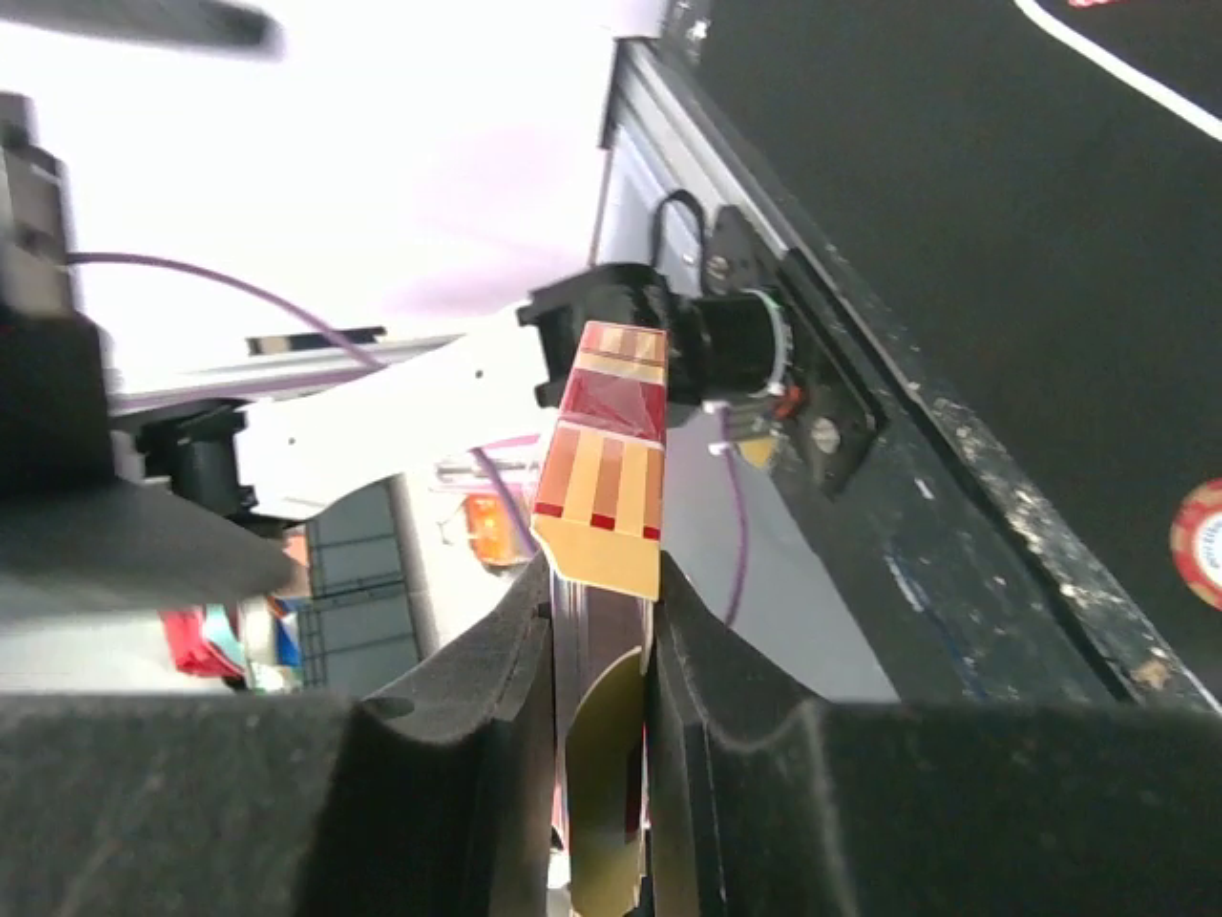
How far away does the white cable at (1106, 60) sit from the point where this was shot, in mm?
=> 246 millimetres
